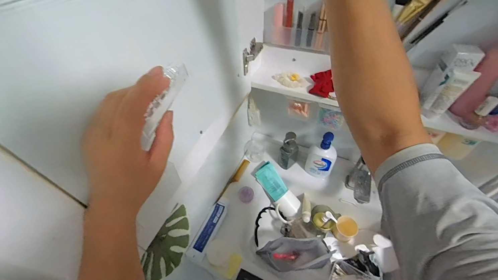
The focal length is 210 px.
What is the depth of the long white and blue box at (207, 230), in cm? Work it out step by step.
Edges: (223, 199), (192, 260)
Real size: about 20.9 cm
Size in pixels = sqrt((223 - 192)^2 + (260 - 199)^2) = 68 px
Depth = focal length * real size / size in pixels = 210 * 20.9 / 68 = 64.5 cm
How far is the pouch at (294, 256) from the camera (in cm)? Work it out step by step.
Edges: (256, 253), (332, 253)
Real size: about 23.9 cm
Size in pixels = 332 - 256 = 76 px
Depth = focal length * real size / size in pixels = 210 * 23.9 / 76 = 66.0 cm
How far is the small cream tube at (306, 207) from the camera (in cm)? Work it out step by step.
Edges: (306, 193), (306, 223)
Real size: about 10.5 cm
Size in pixels = 223 - 193 = 30 px
Depth = focal length * real size / size in pixels = 210 * 10.5 / 30 = 73.5 cm
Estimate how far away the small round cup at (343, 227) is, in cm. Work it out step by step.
Edges: (335, 238), (353, 219)
Real size: about 9.0 cm
Size in pixels = sqrt((353 - 335)^2 + (238 - 219)^2) = 26 px
Depth = focal length * real size / size in pixels = 210 * 9.0 / 26 = 72.7 cm
